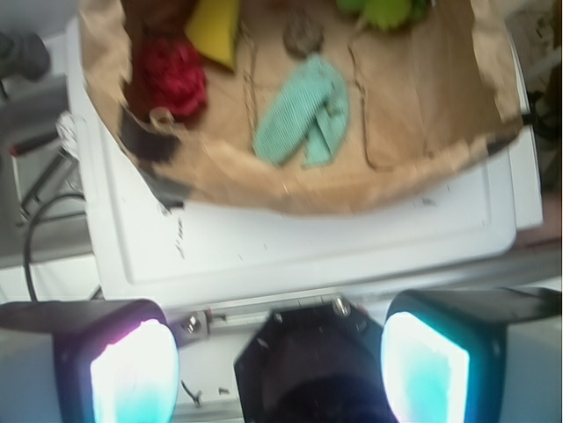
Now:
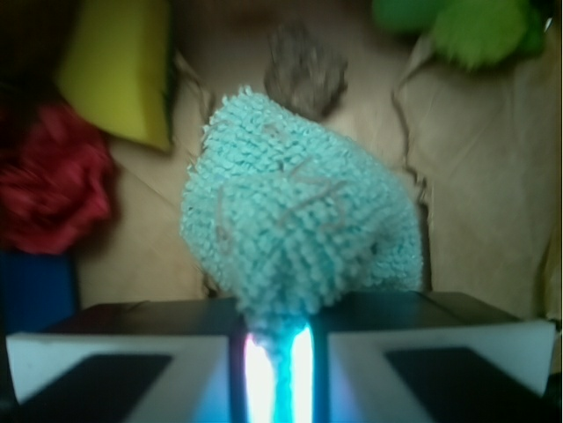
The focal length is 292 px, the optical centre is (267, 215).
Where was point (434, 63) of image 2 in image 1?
[369, 29]
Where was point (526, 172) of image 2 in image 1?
[418, 85]
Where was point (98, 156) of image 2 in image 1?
[201, 71]
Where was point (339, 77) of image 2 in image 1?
[320, 34]
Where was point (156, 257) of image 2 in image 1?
[227, 126]
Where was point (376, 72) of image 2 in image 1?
[340, 33]
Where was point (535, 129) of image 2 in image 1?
[423, 61]
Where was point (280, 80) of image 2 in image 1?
[292, 35]
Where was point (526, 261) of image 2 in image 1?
[418, 131]
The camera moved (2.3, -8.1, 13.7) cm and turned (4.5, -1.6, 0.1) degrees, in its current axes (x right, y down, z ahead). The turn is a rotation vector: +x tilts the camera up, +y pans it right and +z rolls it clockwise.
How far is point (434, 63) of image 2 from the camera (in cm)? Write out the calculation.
Same point in image 1: (369, 29)
Lens distortion: too large to triangulate
Depth by eye ≈ 13.2 cm
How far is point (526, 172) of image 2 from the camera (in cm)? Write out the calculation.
Same point in image 1: (418, 85)
Lens distortion: too large to triangulate
Depth by eye ≈ 13.1 cm
